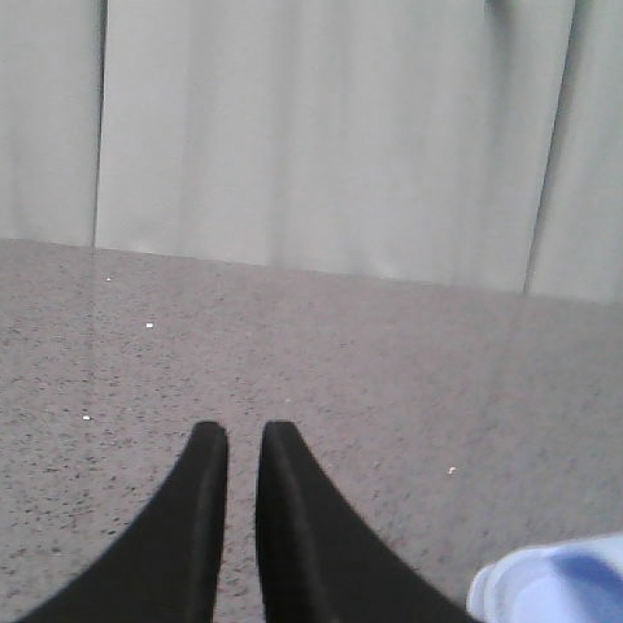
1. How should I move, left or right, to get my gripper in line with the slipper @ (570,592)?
right
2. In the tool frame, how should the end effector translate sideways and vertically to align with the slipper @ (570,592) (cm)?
11.6 centimetres to the right, 11.0 centimetres down
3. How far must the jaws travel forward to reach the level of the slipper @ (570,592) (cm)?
about 7.7 centimetres
